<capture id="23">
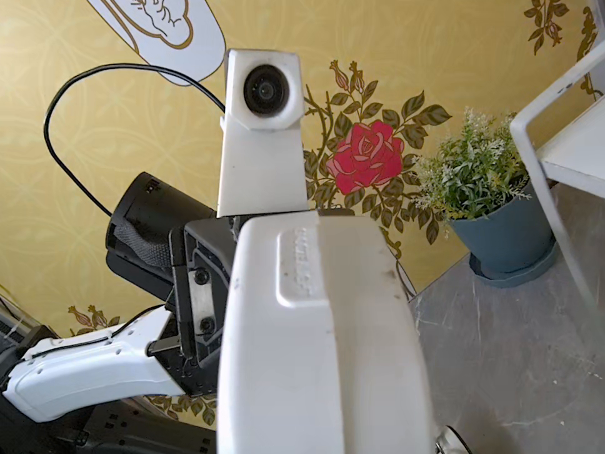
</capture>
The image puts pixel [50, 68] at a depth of 0.592m.
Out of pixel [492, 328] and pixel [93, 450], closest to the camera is pixel [93, 450].
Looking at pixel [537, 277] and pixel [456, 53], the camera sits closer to pixel [537, 277].
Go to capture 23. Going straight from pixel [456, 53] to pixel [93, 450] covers 0.710m.
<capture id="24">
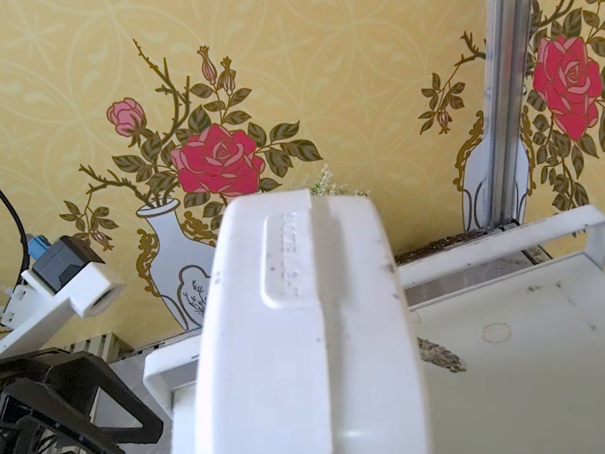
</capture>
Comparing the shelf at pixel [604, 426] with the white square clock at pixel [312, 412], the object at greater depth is the shelf.
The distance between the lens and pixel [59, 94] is 0.561m.
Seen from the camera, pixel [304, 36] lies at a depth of 0.585m.
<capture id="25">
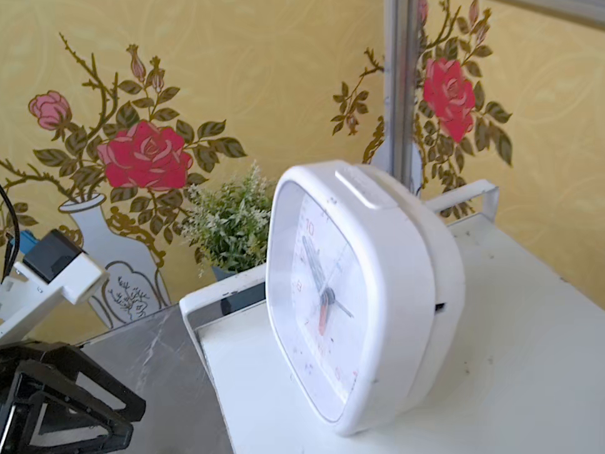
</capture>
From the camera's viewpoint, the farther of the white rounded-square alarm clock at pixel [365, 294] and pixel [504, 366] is pixel [504, 366].
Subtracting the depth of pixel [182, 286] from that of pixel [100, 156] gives -0.162m.
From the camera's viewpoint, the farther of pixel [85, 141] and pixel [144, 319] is pixel [144, 319].
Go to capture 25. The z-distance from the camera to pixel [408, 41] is 0.715m.
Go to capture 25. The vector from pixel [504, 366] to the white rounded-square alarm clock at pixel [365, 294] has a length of 0.113m.
